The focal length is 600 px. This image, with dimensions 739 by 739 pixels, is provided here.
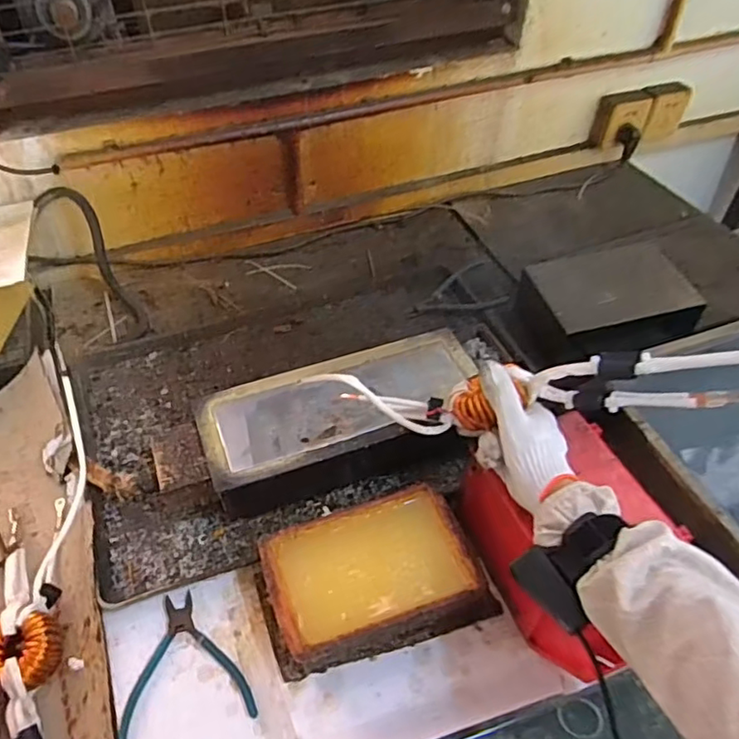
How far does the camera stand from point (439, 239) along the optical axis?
3.696ft

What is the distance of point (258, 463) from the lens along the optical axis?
0.650m

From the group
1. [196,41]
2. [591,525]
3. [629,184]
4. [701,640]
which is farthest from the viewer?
[629,184]

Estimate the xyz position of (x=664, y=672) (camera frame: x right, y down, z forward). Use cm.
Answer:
(19.1, 19.7, 39.1)

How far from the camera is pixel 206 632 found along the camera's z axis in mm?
606

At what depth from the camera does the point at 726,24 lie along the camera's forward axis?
1.336 metres

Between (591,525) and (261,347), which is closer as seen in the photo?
(591,525)

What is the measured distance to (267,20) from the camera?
35.85 inches

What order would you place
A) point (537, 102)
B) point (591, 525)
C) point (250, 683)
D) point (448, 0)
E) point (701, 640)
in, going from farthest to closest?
point (537, 102)
point (448, 0)
point (250, 683)
point (591, 525)
point (701, 640)

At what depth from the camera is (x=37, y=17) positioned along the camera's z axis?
2.774ft

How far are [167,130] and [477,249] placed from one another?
556 mm

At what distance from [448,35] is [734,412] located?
3.008 feet

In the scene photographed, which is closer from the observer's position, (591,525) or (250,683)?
(591,525)

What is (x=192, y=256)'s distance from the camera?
3.512 ft

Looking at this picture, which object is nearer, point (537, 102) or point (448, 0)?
point (448, 0)

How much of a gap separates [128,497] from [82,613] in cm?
13.7

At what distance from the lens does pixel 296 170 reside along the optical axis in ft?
3.497

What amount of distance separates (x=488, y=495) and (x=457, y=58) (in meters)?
0.802

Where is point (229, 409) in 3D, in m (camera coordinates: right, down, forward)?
(-0.168, 0.048, 0.708)

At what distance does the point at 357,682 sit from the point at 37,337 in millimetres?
673

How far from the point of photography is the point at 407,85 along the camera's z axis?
41.66 inches

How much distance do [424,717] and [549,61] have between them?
108.2cm

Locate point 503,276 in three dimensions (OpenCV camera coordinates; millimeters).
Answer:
(226, -156, 1053)
